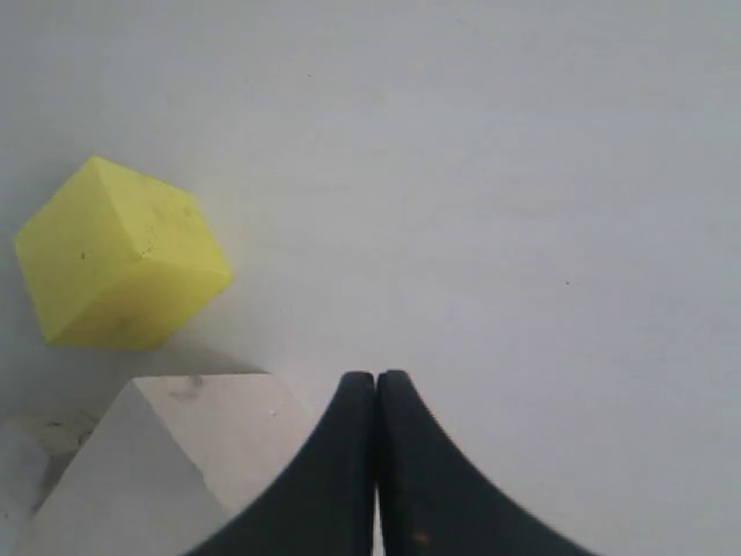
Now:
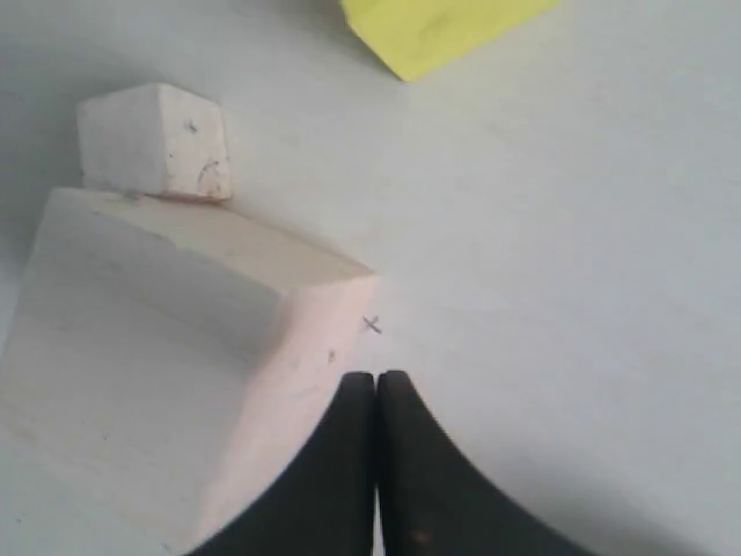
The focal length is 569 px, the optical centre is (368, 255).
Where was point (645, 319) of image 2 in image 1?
hidden
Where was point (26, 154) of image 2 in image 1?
out of view
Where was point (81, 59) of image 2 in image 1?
out of view
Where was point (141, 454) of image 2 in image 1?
out of view
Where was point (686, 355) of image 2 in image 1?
hidden
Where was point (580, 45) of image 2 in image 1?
[223, 316]
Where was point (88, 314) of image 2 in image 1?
out of view
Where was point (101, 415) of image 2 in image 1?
out of view
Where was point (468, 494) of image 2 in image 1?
on the gripper
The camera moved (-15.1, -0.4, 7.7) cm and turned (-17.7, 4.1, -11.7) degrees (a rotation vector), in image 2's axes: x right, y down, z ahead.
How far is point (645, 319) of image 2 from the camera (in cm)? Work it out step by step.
In image 1: hidden, so can't triangulate
Estimated depth ≈ 18.1 cm
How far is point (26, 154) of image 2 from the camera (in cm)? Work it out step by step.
In image 1: out of view, so can't triangulate
Estimated depth ≈ 27.5 cm
